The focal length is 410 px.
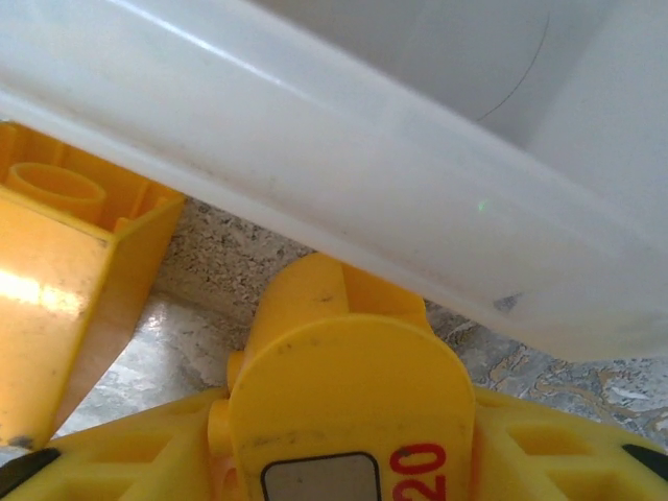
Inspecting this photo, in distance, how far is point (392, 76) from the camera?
7.4cm

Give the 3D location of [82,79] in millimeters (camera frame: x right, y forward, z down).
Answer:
(-25, 40, -17)

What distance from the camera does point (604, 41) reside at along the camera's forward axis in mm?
75

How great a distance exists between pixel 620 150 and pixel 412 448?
0.07 m

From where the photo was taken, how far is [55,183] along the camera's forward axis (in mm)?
65

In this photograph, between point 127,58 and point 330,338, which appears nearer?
point 127,58

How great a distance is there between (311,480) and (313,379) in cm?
1.9

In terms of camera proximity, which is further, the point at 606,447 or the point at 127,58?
the point at 606,447

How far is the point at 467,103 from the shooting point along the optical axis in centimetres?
7.7

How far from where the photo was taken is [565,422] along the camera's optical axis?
2.76 inches

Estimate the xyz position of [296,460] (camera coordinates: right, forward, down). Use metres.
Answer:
(-0.006, 0.068, 0.035)

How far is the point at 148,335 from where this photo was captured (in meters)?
0.09

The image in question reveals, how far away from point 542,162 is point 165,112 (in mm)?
72

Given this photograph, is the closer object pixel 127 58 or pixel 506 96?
pixel 127 58

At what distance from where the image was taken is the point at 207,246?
0.279ft

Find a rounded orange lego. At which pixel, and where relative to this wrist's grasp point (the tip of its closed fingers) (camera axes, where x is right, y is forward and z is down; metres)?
[334,344], offset (-0.001, -0.030, -0.021)

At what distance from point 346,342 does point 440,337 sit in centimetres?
3.9

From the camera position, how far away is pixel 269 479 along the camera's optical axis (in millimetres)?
68
